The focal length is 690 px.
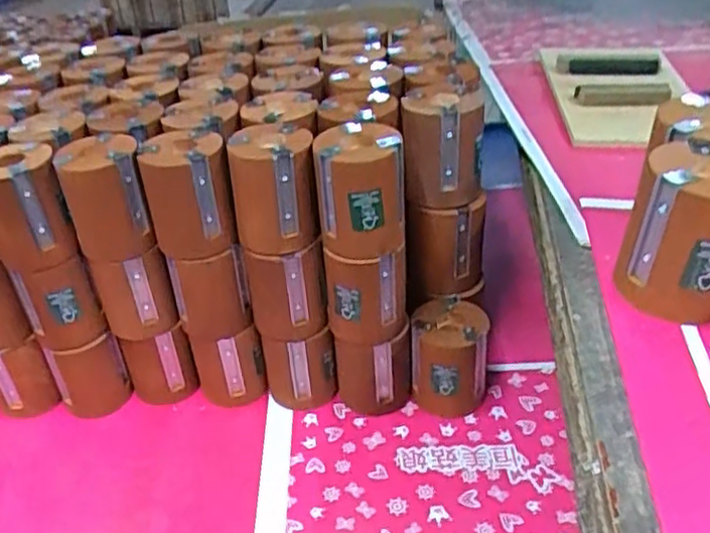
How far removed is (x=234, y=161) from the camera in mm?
600

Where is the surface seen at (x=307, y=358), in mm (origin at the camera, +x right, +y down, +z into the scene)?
(-50, 96, 725)

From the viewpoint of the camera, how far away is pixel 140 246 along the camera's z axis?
66.1 cm

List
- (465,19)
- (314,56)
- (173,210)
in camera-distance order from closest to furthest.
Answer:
(173,210), (314,56), (465,19)

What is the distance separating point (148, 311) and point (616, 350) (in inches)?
17.83

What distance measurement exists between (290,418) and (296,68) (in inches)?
15.83

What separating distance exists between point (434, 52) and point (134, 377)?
1.660ft

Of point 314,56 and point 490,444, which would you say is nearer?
point 490,444

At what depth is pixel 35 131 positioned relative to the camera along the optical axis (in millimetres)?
654

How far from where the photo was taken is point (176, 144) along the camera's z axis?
2.086 feet

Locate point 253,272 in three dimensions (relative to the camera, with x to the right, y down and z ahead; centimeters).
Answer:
(-9.9, 0.6, 67.0)

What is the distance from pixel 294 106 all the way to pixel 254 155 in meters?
0.128

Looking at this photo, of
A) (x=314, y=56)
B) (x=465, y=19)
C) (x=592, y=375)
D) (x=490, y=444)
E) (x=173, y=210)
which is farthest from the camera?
(x=465, y=19)

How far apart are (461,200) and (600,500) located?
385 mm

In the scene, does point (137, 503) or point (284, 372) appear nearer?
point (137, 503)

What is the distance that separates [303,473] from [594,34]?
0.763 metres

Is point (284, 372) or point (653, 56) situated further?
point (653, 56)

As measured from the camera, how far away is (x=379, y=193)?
0.612 meters

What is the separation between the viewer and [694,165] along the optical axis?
19.50 inches

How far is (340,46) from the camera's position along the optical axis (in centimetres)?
90.4

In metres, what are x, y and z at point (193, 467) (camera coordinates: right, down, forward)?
(-0.164, 0.204, 0.696)

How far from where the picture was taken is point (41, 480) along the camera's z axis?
68.2cm

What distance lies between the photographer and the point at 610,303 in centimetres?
51.6
